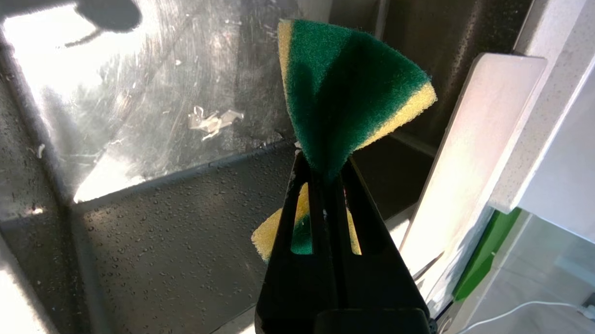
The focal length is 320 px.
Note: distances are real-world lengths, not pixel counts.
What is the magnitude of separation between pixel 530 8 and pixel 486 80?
0.130 meters

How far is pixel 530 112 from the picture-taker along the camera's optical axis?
53.8 centimetres

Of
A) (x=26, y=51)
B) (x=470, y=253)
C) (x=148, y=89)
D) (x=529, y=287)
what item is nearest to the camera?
(x=26, y=51)

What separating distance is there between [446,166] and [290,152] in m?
0.210

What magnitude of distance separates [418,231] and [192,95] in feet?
1.035

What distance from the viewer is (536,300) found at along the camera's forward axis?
101.8 cm

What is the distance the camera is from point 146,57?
0.312m

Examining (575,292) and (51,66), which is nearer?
(51,66)

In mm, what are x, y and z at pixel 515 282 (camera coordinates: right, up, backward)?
(732, -389, -1053)

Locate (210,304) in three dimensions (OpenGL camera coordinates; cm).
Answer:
(-7.3, -11.5, -26.3)

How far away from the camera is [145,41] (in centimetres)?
30.6

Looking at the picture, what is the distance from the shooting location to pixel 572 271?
0.925 metres

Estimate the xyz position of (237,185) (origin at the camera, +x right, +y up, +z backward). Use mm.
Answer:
(-73, -24, -390)

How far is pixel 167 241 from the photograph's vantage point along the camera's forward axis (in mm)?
309

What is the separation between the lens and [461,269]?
81.0 centimetres

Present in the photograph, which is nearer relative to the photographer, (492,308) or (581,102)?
(581,102)

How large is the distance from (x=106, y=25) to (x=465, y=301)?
137.5 centimetres

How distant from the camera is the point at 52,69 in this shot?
268mm

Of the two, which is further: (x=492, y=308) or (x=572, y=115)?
(x=492, y=308)

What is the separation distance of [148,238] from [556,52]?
0.608 m

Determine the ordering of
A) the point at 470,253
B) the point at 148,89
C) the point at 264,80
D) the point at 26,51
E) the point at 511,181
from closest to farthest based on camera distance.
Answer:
the point at 26,51
the point at 148,89
the point at 264,80
the point at 511,181
the point at 470,253

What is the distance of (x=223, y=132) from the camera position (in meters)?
0.404

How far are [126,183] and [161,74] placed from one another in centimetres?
12.7
